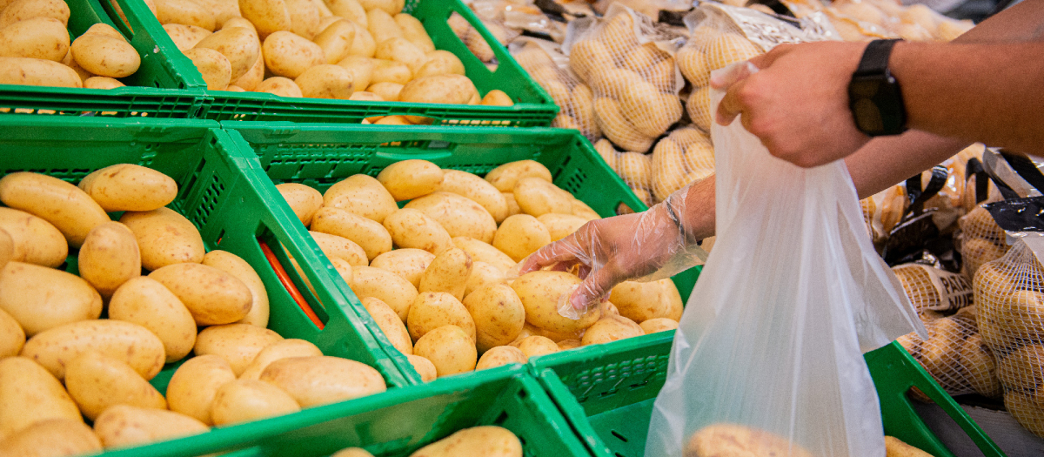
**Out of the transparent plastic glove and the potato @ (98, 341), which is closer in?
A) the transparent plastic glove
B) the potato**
B)

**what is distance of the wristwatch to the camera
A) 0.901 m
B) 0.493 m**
B)

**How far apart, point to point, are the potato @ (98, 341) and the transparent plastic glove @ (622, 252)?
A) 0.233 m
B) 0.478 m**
B)

